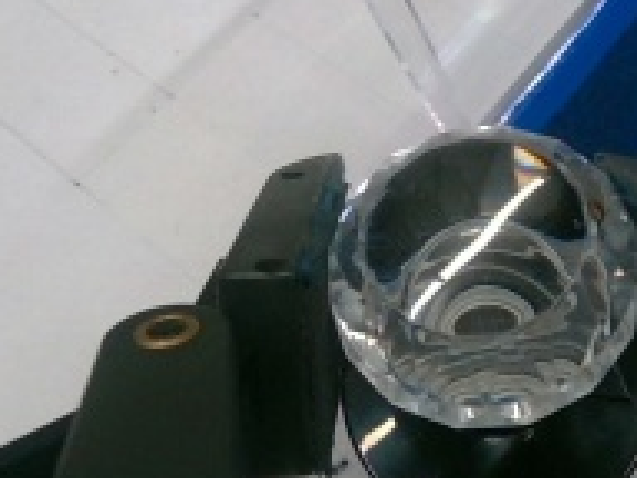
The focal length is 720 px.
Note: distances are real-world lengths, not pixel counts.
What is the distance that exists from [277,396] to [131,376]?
0.02 m

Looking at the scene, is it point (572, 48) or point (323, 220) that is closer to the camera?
point (323, 220)

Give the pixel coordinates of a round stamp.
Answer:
[486,313]

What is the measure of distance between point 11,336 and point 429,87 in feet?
0.35

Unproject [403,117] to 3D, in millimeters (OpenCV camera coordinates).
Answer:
(20, -28, 167)

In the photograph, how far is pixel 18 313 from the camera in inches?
6.57

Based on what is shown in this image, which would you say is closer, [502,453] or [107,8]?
[502,453]

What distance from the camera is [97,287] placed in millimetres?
166

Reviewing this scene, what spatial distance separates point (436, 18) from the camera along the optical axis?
0.580 feet

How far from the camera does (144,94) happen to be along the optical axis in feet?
0.61

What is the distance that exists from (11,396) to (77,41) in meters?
0.09

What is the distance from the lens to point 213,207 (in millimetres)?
168

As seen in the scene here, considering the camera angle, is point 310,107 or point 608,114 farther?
point 310,107

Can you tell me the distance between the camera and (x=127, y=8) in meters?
0.20

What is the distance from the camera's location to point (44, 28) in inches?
7.89

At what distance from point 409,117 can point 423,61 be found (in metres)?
0.02

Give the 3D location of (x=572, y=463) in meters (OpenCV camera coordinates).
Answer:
(0.035, 0.031, 0.095)

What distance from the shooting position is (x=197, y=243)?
0.540ft
